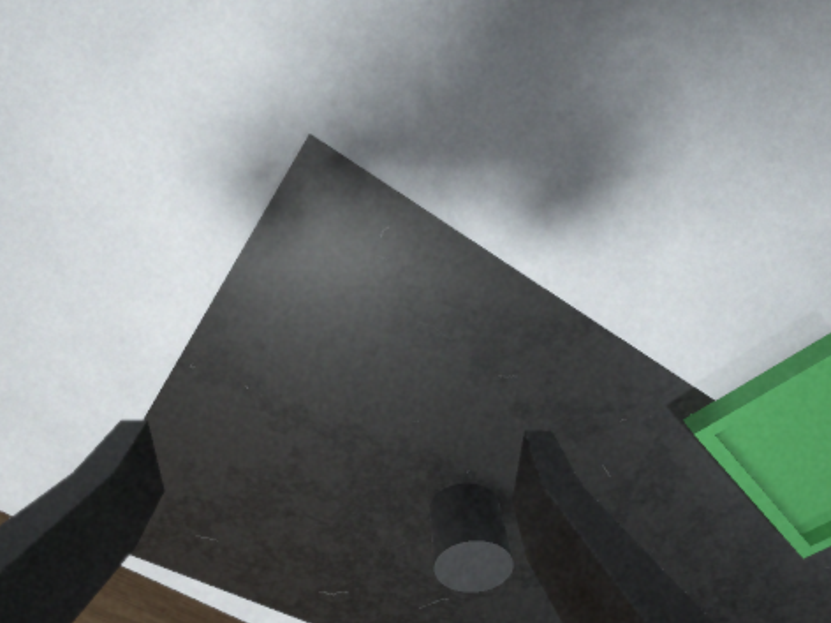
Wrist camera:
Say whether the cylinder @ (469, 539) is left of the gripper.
No

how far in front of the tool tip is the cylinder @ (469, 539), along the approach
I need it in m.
0.08 m

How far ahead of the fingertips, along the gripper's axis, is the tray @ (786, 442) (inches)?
5 in

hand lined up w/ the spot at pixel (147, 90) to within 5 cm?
No

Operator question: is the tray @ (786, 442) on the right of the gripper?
Yes

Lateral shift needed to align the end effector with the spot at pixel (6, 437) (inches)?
8 in to the left

